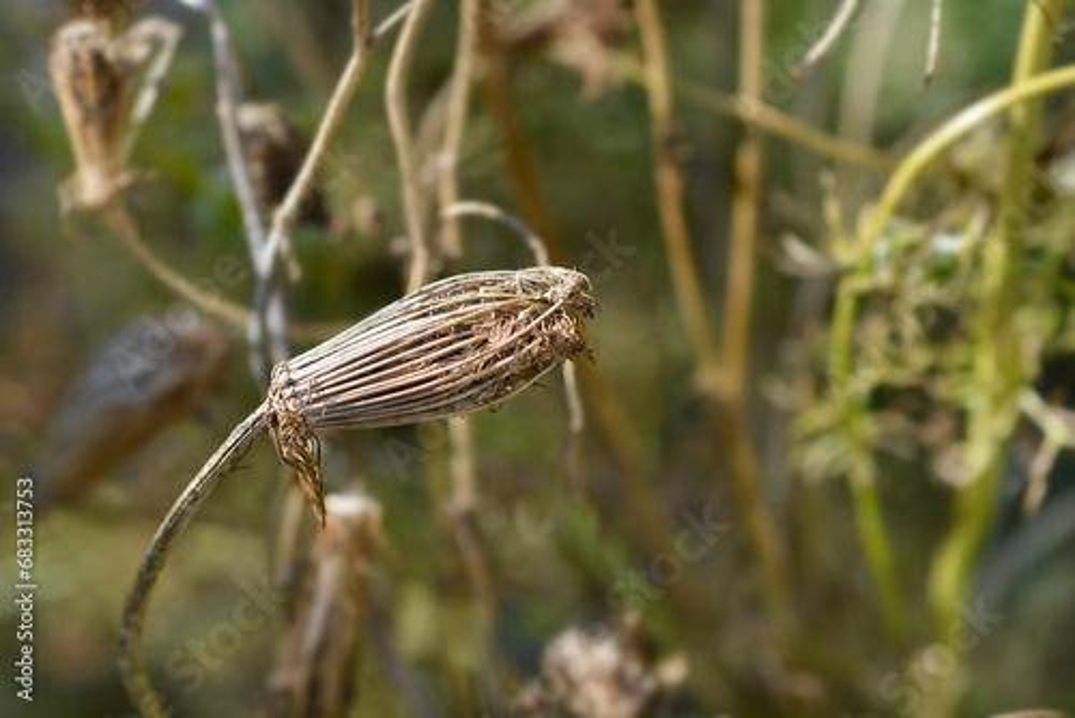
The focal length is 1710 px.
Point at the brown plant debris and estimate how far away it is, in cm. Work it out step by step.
Position in the image: (428, 357)
Edges: (269, 426), (588, 293)
Apparent size = √((588 − 269)² + (426 − 293)²) = 346 px
Actual size ≈ 5.4 cm
Depth = focal length × actual size ÷ apparent size = 1710 × 5.4 ÷ 346 = 26.7 cm
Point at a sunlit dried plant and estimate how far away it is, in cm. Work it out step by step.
Position in the image: (106, 97)
Edges: (84, 205), (138, 22)
Apparent size = √((138 − 84)² + (205 − 22)²) = 191 px
Actual size ≈ 3.7 cm
Depth = focal length × actual size ÷ apparent size = 1710 × 3.7 ÷ 191 = 33.1 cm
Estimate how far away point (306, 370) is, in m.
0.27
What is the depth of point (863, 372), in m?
0.37
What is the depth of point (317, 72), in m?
0.47
